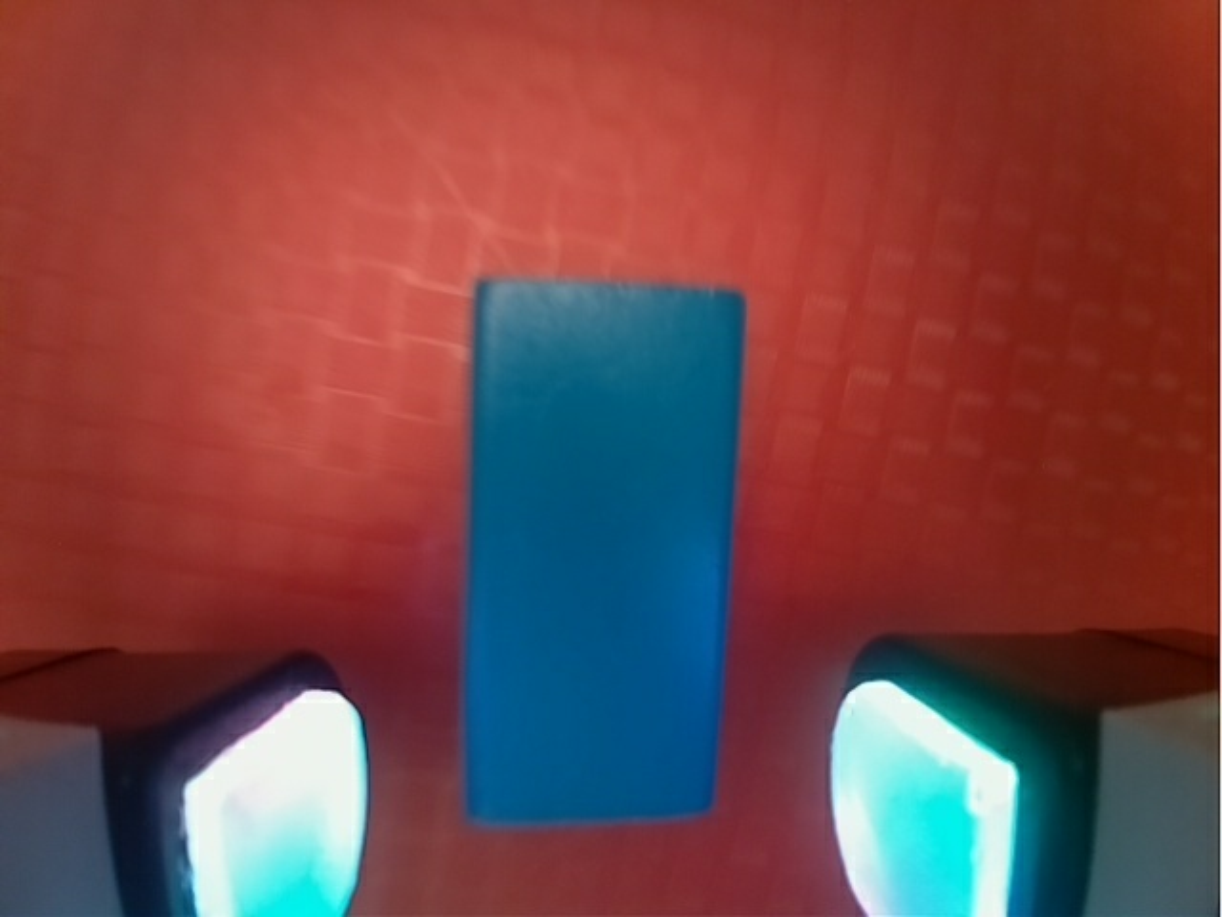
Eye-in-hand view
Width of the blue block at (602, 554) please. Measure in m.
approximately 0.028 metres

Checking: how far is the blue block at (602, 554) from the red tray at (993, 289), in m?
approximately 0.068 metres

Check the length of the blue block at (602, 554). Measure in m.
approximately 0.059 metres

